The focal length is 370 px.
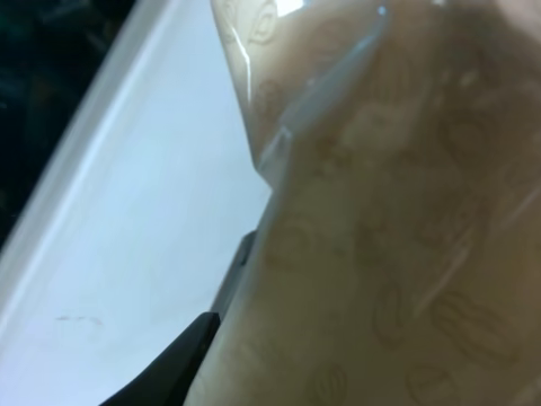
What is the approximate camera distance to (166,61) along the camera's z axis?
0.350 meters

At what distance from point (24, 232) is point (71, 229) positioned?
1.89 inches

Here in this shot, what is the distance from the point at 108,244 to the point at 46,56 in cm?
17.9

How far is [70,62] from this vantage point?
1.152 ft

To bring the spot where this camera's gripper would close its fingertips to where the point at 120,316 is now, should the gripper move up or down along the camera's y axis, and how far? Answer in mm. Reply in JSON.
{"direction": "down", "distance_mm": 78}

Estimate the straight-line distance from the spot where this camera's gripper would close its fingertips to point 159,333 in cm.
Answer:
34.1

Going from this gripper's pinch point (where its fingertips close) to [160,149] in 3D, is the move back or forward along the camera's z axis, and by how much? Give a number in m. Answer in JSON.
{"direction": "forward", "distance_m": 0.266}

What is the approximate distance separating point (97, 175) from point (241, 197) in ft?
0.476

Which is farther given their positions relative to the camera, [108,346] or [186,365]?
[108,346]

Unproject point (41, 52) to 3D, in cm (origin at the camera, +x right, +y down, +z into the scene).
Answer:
(-20.6, -13.5, 34.3)

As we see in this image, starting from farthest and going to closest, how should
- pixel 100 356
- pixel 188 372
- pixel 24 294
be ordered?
1. pixel 100 356
2. pixel 24 294
3. pixel 188 372

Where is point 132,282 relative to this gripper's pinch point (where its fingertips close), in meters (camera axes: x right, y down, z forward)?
(-0.142, 0.044, 0.275)

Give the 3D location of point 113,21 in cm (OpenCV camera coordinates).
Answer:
(-15.0, -17.3, 35.9)

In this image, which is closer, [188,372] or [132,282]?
[188,372]

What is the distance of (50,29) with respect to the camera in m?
0.343

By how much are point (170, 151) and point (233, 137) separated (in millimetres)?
69

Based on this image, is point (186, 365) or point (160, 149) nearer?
point (186, 365)

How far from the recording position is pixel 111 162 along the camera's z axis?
0.342 metres

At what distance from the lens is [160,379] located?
65 millimetres

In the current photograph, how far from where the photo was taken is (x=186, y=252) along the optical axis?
393 mm

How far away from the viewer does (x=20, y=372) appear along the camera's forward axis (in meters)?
0.336

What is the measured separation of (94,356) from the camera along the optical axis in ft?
1.197

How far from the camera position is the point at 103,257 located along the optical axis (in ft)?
1.155

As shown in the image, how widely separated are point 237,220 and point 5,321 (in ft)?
0.737

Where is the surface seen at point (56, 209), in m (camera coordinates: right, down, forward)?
(-0.189, 0.006, 0.339)

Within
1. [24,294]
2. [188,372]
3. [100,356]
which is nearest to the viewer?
[188,372]

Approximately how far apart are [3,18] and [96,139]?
0.124 metres
